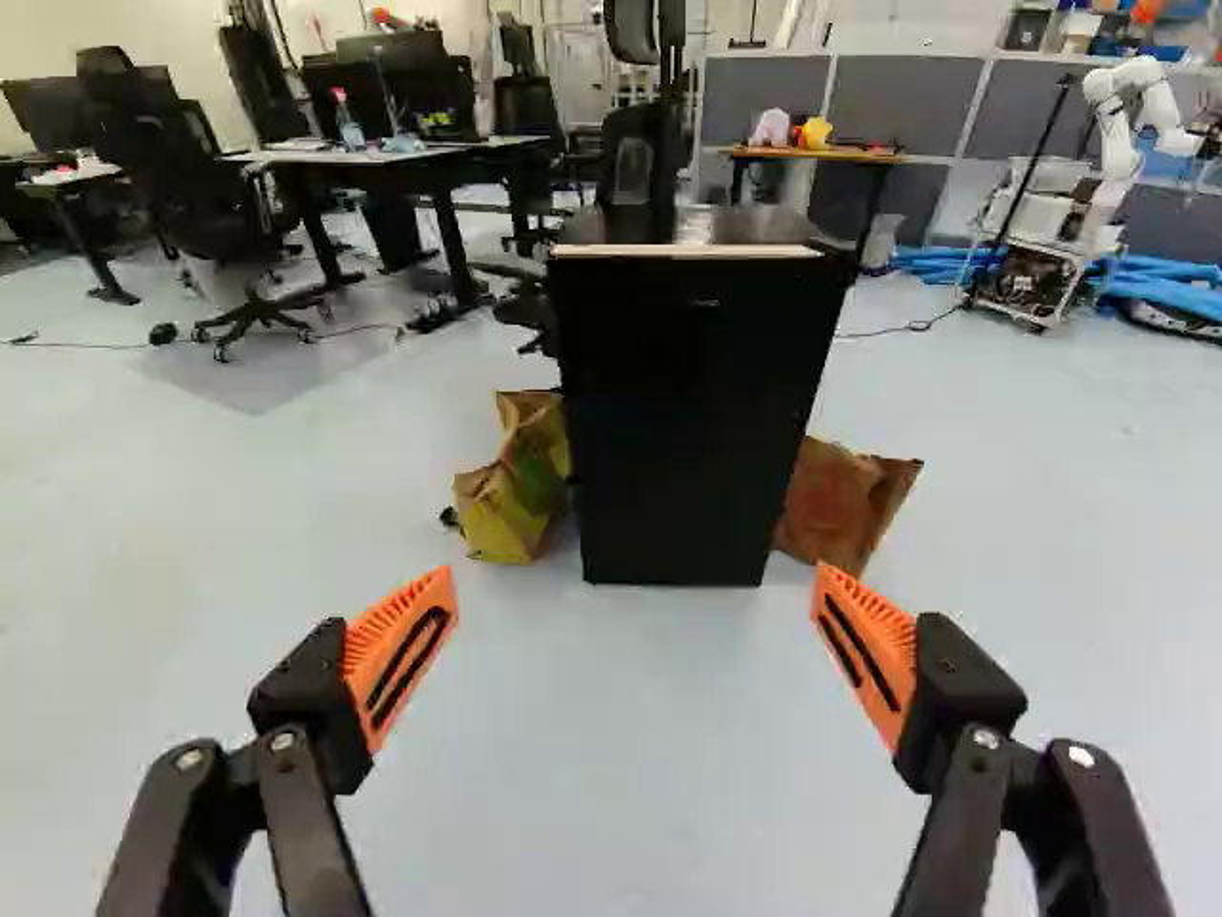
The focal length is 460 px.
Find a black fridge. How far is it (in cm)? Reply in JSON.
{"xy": [688, 423], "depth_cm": 84.4}
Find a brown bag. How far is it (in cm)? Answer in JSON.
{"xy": [833, 501], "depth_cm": 114.6}
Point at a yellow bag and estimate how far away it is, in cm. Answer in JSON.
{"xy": [512, 493], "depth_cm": 117.1}
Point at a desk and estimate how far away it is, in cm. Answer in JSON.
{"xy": [856, 155], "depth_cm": 251.0}
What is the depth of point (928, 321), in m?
2.469
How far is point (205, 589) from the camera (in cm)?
115.5
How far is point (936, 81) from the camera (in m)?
2.457
